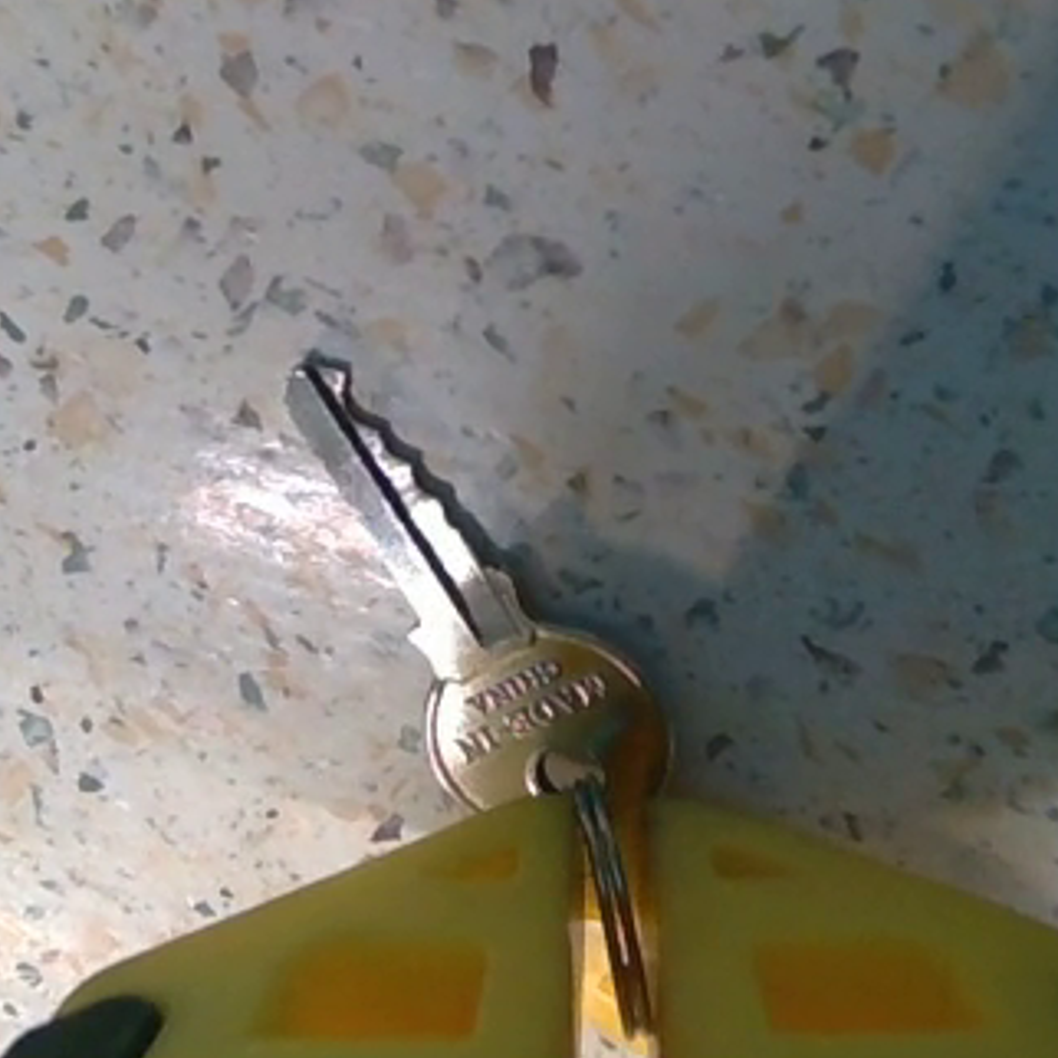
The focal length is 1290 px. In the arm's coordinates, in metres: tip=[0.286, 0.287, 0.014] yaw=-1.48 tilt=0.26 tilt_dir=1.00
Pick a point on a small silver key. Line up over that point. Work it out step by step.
Small silver key: pixel (441, 586)
Spot straight below the gripper: (620, 835)
Offset right in the picture: about -0.012 m
Offset up in the picture: about 0.020 m
Picture right, in the arm's axes = (cos(yaw), sin(yaw)) = (cos(-1.48), sin(-1.48)) = (0.091, -0.996)
Picture up, in the arm's axes = (-sin(yaw), cos(yaw)) = (0.996, 0.091)
Move = offset right * picture right + offset up * picture up = -0.012 * (0.091, -0.996) + 0.020 * (0.996, 0.091) = (0.019, 0.014) m
Target = tip + move = (0.286, 0.287) + (0.019, 0.014) = (0.305, 0.301) m
Distance to move = sqrt(0.019^2 + 0.014^2) = 0.024 m
Already lined up (within 0.02 m)? 0.024 >= 0.02, so no
